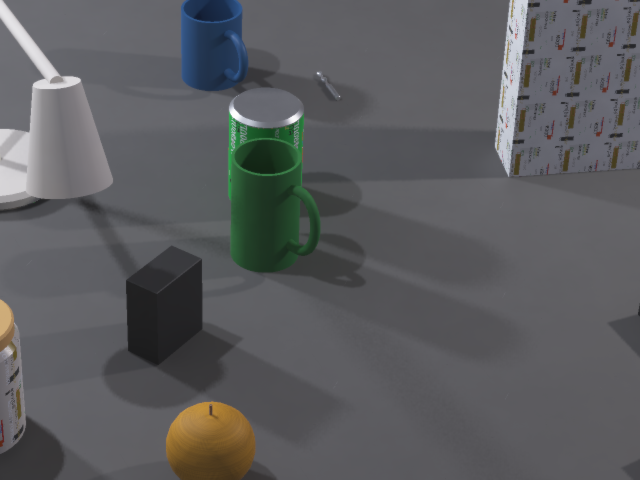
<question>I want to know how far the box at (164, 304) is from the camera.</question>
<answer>around 5.4 feet</answer>
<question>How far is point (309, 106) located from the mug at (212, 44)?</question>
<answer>around 0.4 feet</answer>
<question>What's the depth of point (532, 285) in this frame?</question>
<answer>around 5.9 feet</answer>
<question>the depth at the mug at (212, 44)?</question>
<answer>around 6.7 feet</answer>
